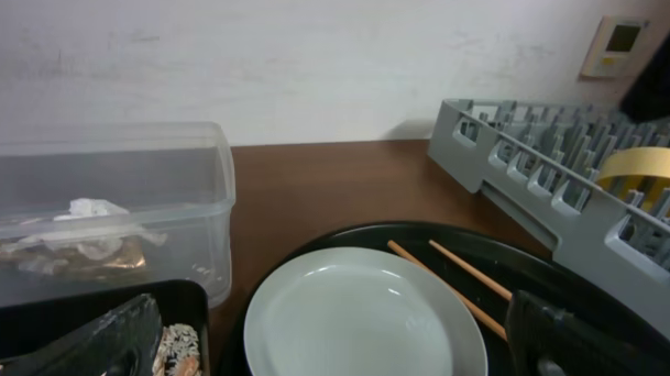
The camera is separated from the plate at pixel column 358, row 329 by 30.1 cm.
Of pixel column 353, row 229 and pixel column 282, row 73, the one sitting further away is pixel column 282, row 73.
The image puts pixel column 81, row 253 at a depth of 23.9 cm.
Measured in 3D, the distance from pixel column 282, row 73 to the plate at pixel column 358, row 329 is 42.6 cm.
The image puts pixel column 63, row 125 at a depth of 51.6 cm.
